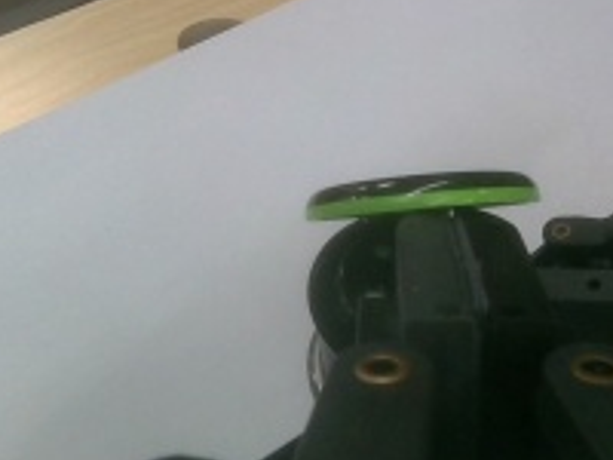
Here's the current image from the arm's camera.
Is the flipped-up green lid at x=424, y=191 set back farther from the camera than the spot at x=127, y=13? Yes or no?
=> No
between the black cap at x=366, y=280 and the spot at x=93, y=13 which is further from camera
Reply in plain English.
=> Comparing how far the black cap at x=366, y=280 and the spot at x=93, y=13 are from the camera, the farther is the spot at x=93, y=13.
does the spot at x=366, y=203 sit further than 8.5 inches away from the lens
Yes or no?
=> No
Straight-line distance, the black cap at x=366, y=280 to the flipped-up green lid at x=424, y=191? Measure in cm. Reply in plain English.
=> The black cap at x=366, y=280 and the flipped-up green lid at x=424, y=191 are 1.7 centimeters apart.
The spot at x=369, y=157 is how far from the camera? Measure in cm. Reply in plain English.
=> The depth of the spot at x=369, y=157 is 30.1 centimeters.
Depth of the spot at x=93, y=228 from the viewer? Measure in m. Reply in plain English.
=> From where the picture was taken, the spot at x=93, y=228 is about 0.270 meters away.
